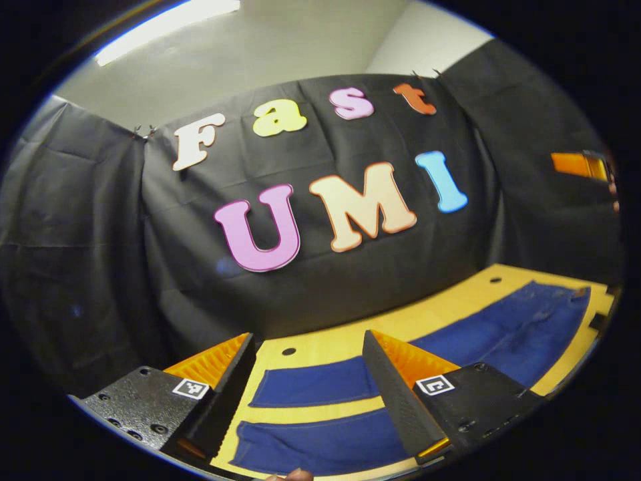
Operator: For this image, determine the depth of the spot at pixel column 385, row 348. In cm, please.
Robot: 11.3 centimetres
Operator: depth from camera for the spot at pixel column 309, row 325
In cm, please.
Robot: 77.3 centimetres
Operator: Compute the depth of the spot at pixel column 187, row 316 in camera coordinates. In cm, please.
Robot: 73.4 centimetres
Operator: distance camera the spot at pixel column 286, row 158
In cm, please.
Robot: 73.1 centimetres
